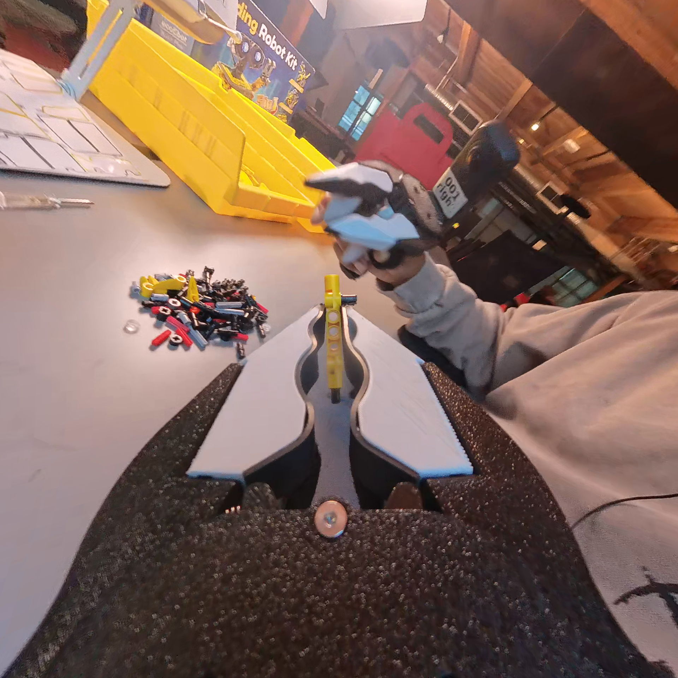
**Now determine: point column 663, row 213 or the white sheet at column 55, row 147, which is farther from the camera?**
Point column 663, row 213.

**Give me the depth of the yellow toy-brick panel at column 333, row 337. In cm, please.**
Approximately 14.0 cm.

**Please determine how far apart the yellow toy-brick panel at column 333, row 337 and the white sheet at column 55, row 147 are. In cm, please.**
Approximately 31.8 cm.

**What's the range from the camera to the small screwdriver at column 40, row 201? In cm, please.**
Approximately 20.6 cm.

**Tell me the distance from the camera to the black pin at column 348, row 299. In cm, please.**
Approximately 14.4 cm.

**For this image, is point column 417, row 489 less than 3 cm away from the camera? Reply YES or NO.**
NO.

